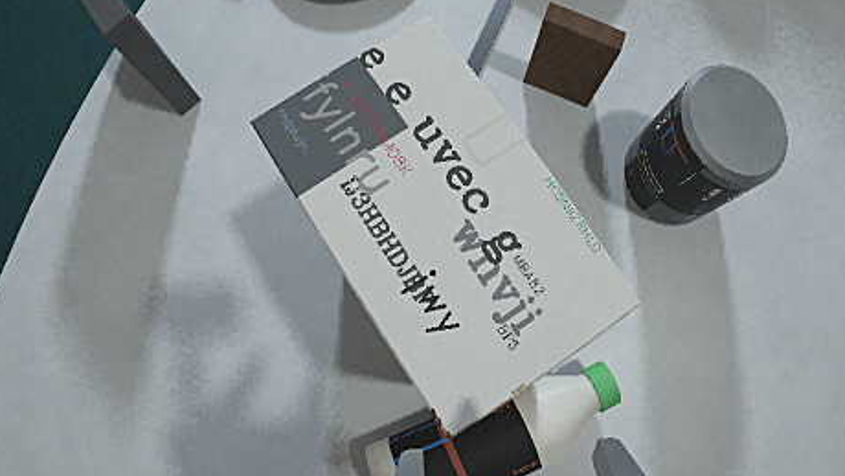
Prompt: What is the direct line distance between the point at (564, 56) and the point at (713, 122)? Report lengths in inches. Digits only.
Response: 4.3

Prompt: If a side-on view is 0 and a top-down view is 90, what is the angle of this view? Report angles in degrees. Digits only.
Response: 79

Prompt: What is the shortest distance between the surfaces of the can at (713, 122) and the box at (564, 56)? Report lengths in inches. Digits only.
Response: 1.7

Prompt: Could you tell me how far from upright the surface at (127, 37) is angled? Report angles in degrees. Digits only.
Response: 0

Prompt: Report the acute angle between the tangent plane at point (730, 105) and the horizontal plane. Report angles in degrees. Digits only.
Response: 0

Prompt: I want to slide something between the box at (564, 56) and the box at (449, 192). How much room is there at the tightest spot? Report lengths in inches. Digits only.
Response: 4.4

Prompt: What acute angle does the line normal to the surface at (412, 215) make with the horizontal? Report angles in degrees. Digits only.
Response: 90

